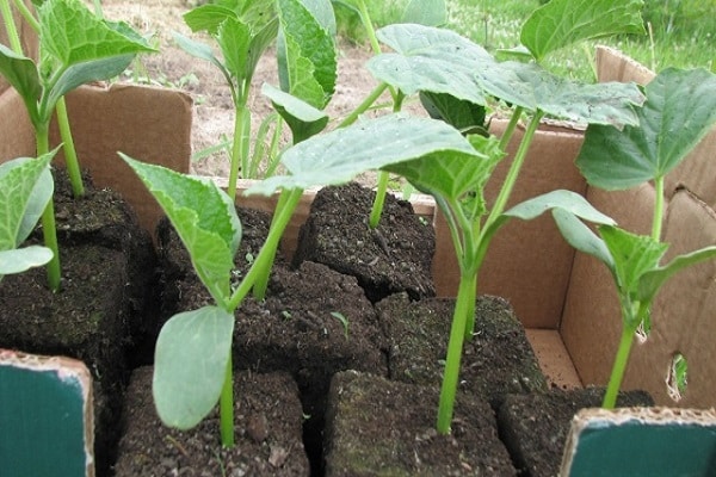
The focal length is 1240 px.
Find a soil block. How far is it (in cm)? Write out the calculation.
Location: (203, 443)
Edge pixels: (119, 443), (301, 428)
Span in pixels = √((301 - 119)² + (443 - 428)²) = 183 px
Real span ≈ 5.3 cm
Depth = focal length · real span / span in pixels = 1240 · 5.3 / 183 = 35.9 cm
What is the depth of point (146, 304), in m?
0.471
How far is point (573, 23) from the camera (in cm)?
36.8
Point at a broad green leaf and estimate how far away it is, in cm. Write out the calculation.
Location: (365, 150)
Edge pixels: (248, 191), (458, 131)
Span in pixels = √((458 - 248)² + (191 - 131)²) = 218 px
Real span ≈ 5.3 cm
Depth = focal length · real span / span in pixels = 1240 · 5.3 / 218 = 30.1 cm
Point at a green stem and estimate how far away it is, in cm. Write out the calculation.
Location: (49, 220)
Edge pixels: (41, 128), (55, 291)
Span in pixels = √((55 - 41)² + (291 - 128)²) = 164 px
Real span ≈ 5.2 cm
Depth = focal length · real span / span in pixels = 1240 · 5.2 / 164 = 39.3 cm
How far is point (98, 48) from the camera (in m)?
0.356
